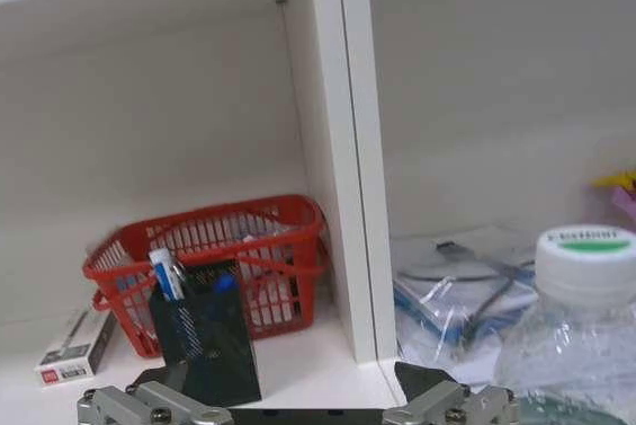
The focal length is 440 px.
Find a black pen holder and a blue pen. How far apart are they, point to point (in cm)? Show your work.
Black pen holder: pixel (203, 339), depth: about 35.6 cm
Blue pen: pixel (166, 272), depth: about 38.5 cm
Difference across the image: about 6.6 cm
Depth difference = 38.5 - 35.6 = 2.9 cm
Straight-line distance = sqrt(difference across the image^2 + depth difference^2) = sqrt(6.6^2 + 2.9^2) = 7.2 cm
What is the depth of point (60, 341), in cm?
50.5
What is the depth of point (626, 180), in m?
0.549
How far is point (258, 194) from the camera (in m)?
0.585
